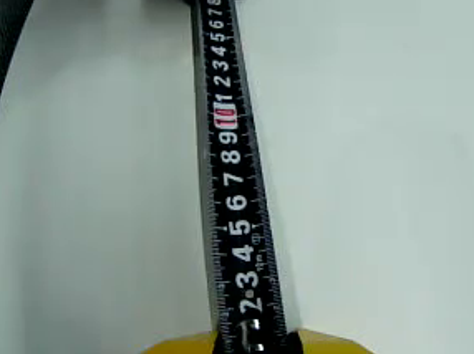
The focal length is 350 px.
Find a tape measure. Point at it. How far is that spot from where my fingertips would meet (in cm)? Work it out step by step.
Where the fingertips would meet: pixel (257, 328), depth ≈ 12.5 cm
Tape measure: pixel (239, 242), depth ≈ 12.6 cm
Forward = object depth - fingertip depth = 12.6 - 12.5 = 0.1 cm
Right of the fingertips ≈ -0.7 cm
Down from the fingertips ≈ -3.5 cm
Distance = sqrt(forward^2 + right^2 + down^2) = sqrt(0.1^2 + (-0.7)^2 + (-3.5)^2) = 3.6 cm
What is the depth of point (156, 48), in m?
0.18
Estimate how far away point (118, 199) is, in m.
0.15
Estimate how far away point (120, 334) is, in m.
0.13
